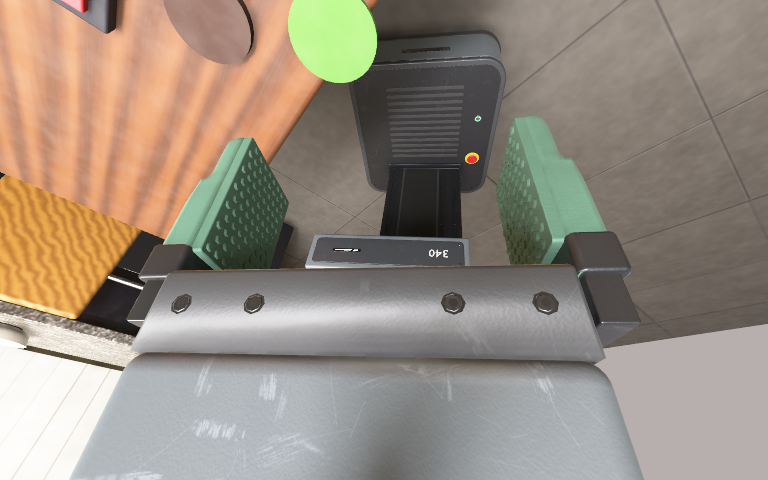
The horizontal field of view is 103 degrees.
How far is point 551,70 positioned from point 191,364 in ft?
4.340

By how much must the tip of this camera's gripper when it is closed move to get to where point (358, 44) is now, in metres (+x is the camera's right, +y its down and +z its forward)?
(-0.029, -0.199, 0.235)

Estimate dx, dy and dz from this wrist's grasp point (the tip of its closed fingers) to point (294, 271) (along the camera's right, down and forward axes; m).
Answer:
(-0.020, 0.038, -0.056)

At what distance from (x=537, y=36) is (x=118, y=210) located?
4.179ft

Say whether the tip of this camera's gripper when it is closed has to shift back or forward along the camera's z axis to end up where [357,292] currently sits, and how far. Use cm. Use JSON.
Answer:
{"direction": "back", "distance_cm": 6.1}

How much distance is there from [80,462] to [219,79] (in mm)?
484

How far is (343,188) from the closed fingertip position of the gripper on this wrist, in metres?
1.550

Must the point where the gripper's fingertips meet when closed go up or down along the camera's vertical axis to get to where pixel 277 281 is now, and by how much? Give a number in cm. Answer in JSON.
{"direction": "down", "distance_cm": 4.0}

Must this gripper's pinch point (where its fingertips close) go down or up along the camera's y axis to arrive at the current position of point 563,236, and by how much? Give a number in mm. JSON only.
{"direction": "down", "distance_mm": 29}

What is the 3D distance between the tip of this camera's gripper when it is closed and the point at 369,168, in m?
1.085

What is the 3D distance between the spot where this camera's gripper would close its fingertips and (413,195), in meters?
0.942

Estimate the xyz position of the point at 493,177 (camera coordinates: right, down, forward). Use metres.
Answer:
(0.518, -0.296, 1.466)

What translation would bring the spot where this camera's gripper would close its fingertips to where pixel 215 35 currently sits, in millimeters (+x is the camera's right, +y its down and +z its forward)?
(-201, -214, 242)

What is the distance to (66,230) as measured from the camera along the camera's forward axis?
1.160 metres

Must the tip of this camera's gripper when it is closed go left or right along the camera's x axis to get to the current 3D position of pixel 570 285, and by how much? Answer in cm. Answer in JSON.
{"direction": "right", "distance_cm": 3.8}

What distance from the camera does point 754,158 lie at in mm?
1235

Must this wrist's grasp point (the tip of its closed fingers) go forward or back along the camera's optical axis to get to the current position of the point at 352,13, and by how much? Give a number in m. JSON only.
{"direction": "forward", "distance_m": 0.211}

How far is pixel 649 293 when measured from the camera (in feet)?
6.911

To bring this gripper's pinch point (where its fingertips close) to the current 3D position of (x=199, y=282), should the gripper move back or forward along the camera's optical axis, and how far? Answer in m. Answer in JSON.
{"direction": "back", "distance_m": 0.054}

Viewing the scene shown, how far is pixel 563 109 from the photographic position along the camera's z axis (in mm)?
1167
